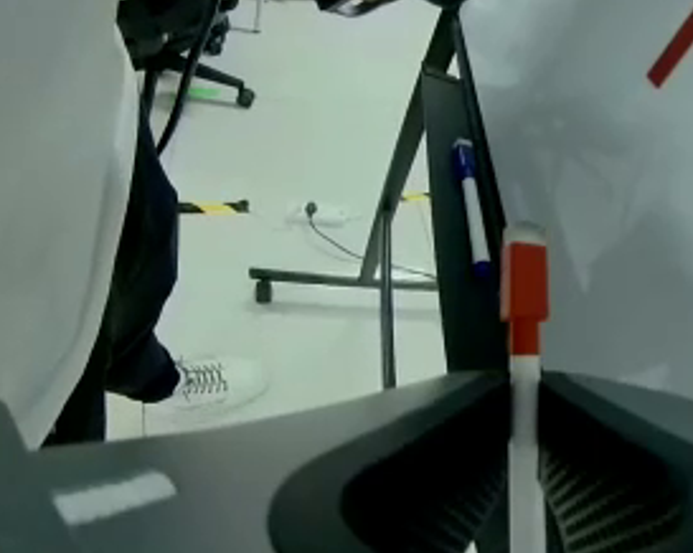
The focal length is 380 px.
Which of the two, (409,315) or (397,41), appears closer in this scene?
(409,315)

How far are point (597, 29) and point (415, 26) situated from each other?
2.009 meters

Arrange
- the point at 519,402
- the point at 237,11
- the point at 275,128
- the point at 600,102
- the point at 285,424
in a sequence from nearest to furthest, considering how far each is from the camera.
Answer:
the point at 285,424 → the point at 519,402 → the point at 600,102 → the point at 275,128 → the point at 237,11

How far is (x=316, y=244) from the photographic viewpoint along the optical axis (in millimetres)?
1149

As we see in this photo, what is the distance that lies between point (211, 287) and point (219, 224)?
18.7cm

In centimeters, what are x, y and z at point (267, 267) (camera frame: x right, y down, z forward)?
(-20.8, -2.1, 110.6)

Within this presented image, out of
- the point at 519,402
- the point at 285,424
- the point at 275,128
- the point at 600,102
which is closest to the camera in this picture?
the point at 285,424

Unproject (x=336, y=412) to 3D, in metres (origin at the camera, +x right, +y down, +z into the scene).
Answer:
(-0.003, 0.031, 0.094)

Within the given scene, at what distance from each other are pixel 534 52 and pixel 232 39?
1660 mm

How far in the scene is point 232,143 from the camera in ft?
4.179

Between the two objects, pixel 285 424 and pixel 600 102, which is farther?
pixel 600 102

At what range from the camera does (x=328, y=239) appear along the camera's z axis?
1.161 m

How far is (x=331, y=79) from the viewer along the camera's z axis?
1.476 meters

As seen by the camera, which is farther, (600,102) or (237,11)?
(237,11)

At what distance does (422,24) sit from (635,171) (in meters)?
2.126

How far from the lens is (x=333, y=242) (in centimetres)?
116.1

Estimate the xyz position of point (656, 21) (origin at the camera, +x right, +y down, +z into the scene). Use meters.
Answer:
(0.111, -0.097, 0.090)

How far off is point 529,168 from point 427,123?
11.5cm

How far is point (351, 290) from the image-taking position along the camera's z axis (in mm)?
1099

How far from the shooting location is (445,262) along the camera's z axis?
225 millimetres

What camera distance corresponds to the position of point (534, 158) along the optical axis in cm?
19.0

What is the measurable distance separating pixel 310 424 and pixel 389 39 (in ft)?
6.428

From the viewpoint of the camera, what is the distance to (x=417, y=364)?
1054mm
